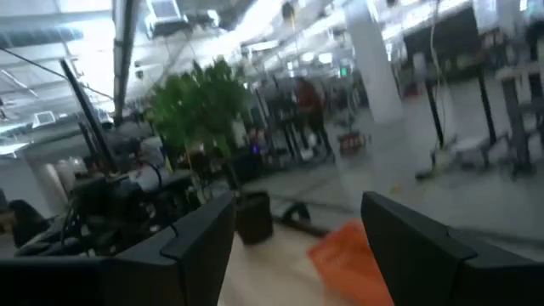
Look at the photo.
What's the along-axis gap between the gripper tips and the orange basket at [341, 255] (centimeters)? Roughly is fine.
27 cm.

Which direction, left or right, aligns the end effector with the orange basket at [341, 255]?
Right.

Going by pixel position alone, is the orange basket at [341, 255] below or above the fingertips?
Below.

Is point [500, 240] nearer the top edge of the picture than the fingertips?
No.

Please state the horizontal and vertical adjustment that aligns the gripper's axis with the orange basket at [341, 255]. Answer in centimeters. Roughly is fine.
Right: 10 cm, down: 26 cm.

